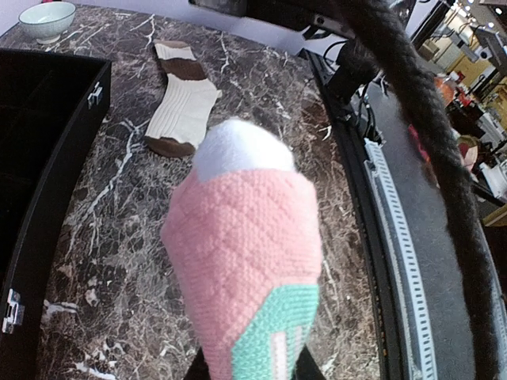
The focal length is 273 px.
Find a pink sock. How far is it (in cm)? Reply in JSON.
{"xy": [245, 245], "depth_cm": 6.5}
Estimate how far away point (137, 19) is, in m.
0.495
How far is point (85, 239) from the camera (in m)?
0.234
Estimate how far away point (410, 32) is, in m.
0.596
